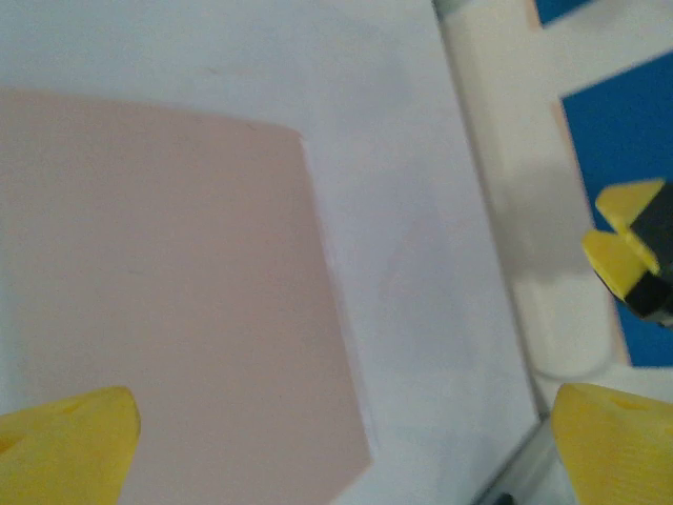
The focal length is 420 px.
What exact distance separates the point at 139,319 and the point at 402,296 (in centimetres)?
27.6

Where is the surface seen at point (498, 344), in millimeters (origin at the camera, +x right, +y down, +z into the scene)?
(232, 133, 589)

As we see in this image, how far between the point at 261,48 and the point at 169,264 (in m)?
0.225

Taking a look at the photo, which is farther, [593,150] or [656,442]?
[593,150]

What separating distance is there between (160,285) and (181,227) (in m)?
0.044

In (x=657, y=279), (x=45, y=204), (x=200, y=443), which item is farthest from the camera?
(x=657, y=279)

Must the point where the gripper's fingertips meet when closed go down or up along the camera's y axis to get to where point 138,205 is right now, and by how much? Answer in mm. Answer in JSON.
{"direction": "up", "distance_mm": 65}

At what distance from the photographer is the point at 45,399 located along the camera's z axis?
0.217m

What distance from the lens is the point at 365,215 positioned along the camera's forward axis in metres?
0.438

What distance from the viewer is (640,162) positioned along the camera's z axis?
571 mm

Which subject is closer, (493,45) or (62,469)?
(62,469)

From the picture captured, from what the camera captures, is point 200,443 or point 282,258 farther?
point 282,258

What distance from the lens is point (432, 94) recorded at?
60.6cm

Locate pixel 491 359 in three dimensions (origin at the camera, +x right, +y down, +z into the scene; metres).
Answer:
(0.212, 0.147, 0.566)

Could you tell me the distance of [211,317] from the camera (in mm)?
293

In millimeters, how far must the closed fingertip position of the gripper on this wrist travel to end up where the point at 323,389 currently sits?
269

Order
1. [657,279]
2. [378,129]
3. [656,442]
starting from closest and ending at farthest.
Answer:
1. [656,442]
2. [657,279]
3. [378,129]

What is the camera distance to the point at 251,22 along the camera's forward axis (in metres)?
0.379

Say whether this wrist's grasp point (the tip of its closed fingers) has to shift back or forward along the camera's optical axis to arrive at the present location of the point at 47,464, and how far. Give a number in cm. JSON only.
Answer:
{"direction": "back", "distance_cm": 2.6}

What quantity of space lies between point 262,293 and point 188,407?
0.098 metres

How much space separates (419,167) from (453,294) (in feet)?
0.553

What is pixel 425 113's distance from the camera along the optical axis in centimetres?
57.5

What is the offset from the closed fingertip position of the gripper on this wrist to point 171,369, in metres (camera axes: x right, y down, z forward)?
(-0.108, 0.041, 0.172)

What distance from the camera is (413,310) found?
0.463 metres

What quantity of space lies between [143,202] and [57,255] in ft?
0.202

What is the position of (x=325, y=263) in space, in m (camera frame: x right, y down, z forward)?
(-0.011, 0.011, 0.382)

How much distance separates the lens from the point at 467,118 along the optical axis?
69.4 cm
